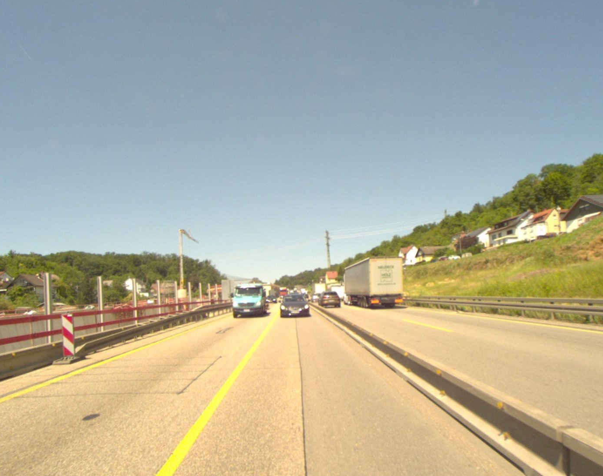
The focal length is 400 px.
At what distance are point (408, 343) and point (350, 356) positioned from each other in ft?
9.31

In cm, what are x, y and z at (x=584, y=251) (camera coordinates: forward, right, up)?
(4306, 2983, -168)

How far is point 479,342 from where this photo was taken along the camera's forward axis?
11.3 meters

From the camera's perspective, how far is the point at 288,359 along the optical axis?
30.7ft

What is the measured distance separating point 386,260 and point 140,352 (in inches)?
838

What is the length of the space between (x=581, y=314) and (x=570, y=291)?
8678 mm

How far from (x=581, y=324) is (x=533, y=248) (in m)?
67.8

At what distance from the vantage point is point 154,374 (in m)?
8.11

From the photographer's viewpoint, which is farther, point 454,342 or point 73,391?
point 454,342

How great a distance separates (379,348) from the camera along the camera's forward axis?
867cm

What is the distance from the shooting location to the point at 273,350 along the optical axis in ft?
36.5

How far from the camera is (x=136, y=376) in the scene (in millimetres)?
7923

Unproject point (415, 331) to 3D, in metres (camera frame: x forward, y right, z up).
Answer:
(14.47, 4.20, -3.49)

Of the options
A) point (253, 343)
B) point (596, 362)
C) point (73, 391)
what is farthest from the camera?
point (253, 343)

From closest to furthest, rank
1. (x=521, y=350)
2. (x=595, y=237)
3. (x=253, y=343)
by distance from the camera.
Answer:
(x=521, y=350) < (x=253, y=343) < (x=595, y=237)

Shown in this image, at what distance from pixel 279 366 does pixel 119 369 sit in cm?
381

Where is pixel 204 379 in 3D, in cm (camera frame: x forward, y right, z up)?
(741, -191, -278)

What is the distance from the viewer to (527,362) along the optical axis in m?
8.19

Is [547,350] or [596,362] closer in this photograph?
[596,362]

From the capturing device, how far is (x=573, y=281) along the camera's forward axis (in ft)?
70.4

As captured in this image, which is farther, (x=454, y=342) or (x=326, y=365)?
(x=454, y=342)

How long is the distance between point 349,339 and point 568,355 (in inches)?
241

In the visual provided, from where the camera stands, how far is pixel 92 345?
11.4m
